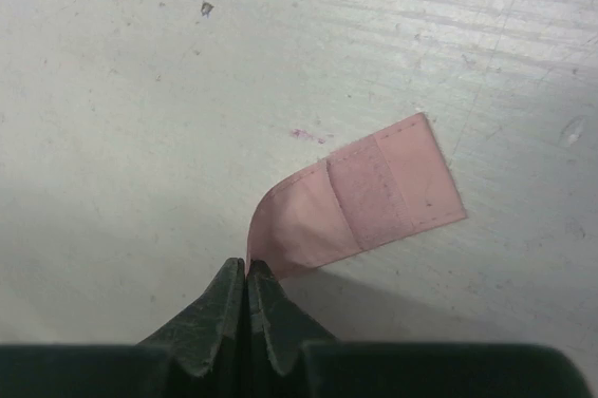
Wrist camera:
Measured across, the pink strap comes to 0.030 m.
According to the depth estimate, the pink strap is 0.132 m from the camera.
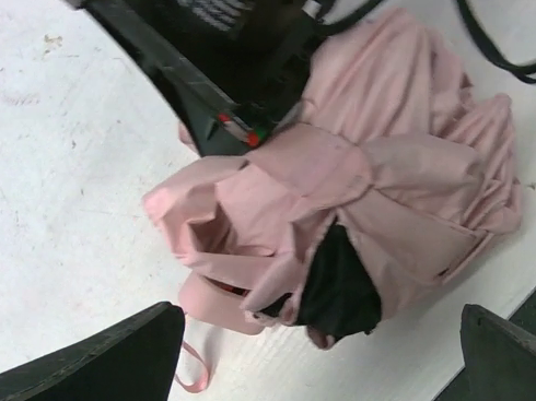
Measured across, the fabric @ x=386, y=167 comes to 0.095 m.
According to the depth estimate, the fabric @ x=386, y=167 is 0.189 m from the camera.
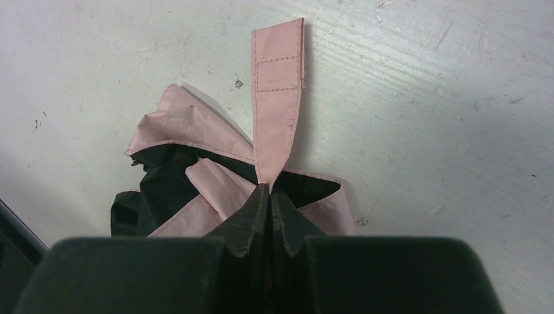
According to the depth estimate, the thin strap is 0.135 m from the camera.
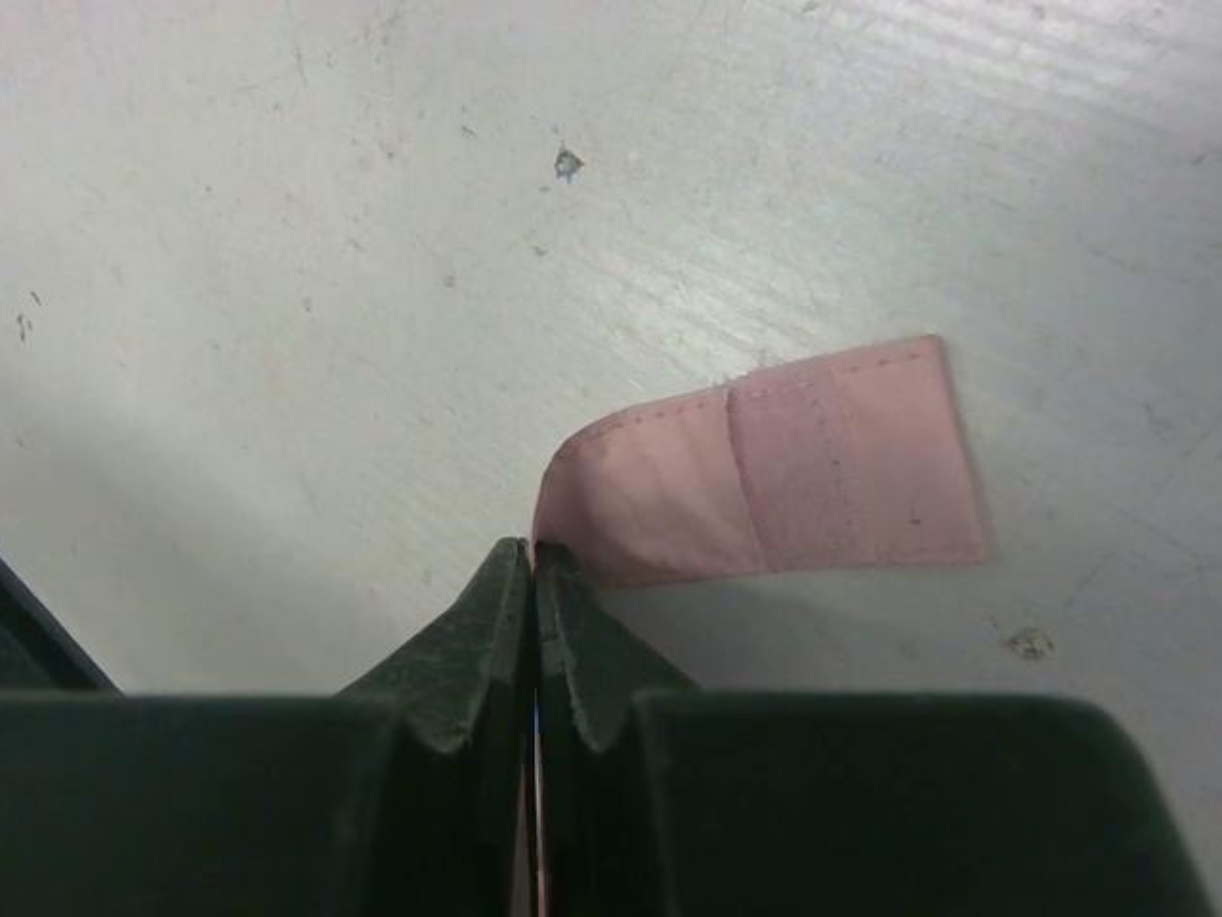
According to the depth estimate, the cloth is 0.120 m from the camera.
